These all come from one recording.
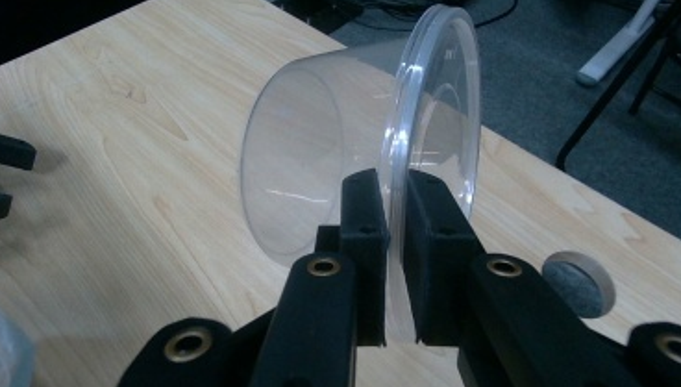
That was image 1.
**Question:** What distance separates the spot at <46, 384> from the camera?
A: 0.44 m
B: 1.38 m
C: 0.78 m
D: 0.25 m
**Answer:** D

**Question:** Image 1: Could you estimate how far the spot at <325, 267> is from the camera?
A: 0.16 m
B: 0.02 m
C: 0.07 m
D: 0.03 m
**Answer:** C

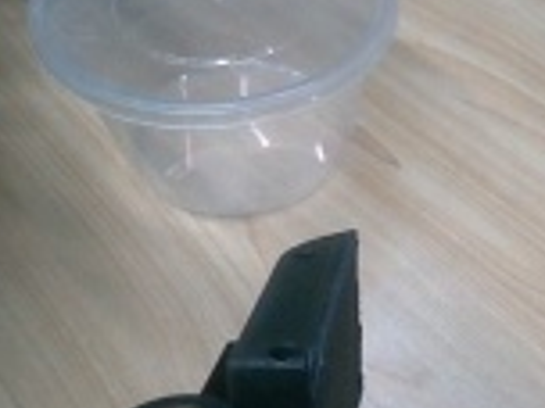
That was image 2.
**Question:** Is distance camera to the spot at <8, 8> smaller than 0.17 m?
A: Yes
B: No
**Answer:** B

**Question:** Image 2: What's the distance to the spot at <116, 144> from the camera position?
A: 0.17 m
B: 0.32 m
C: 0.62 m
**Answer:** B

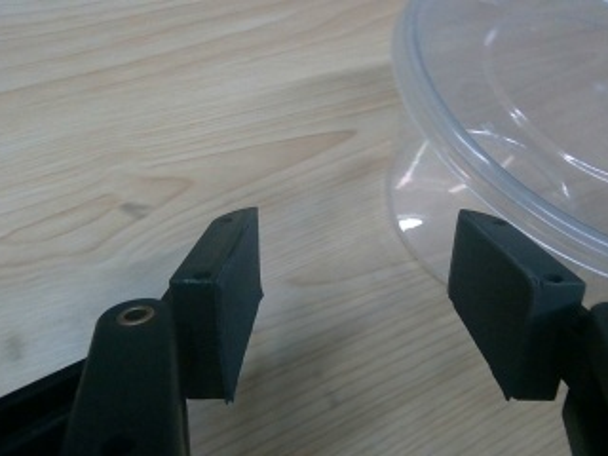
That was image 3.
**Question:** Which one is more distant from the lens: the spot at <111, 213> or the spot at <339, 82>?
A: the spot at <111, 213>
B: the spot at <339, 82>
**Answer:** B

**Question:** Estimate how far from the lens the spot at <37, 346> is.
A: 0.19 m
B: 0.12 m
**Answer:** B

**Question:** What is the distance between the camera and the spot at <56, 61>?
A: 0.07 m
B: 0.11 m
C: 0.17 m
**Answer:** C

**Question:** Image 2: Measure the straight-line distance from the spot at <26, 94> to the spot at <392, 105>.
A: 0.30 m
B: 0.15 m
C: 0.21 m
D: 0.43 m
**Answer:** B

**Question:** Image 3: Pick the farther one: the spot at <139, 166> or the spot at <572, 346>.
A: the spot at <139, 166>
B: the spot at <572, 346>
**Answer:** A

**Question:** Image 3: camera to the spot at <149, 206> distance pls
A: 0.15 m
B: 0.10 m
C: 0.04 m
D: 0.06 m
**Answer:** A

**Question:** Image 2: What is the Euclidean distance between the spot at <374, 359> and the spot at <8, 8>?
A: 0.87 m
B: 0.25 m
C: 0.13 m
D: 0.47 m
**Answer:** B

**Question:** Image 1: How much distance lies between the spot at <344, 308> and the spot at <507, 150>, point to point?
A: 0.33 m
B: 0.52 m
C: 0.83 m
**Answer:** A

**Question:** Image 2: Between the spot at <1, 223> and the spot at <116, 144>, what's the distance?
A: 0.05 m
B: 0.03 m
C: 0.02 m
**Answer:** A

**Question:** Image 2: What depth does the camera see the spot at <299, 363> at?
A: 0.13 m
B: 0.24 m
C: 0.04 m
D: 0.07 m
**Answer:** D

